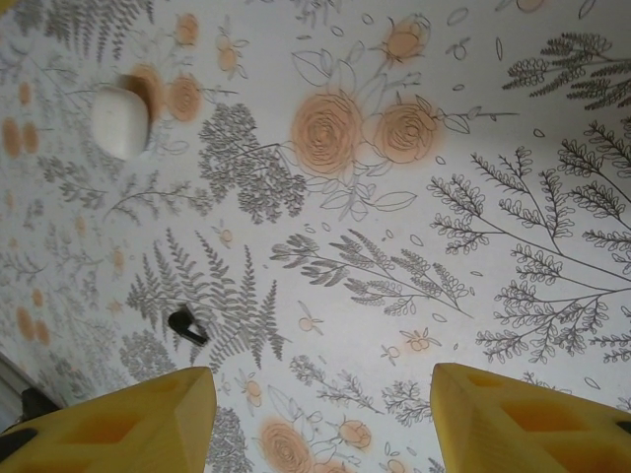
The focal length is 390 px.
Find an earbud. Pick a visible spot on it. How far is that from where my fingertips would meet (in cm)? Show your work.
Where the fingertips would meet: at (323, 382), depth ≈ 9.3 cm
Earbud: at (185, 326), depth ≈ 26.6 cm
Ahead = object depth - fingertip depth = 26.6 - 9.3 = 17.3 cm
Right of the fingertips ≈ -9.3 cm
Down from the fingertips ≈ 2.7 cm
Total distance = √(ahead² + right² + down²) = √(17.3² + (-9.3)² + 2.7²) = 19.8 cm
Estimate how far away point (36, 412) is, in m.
0.425
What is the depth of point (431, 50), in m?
0.160
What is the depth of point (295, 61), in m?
0.195
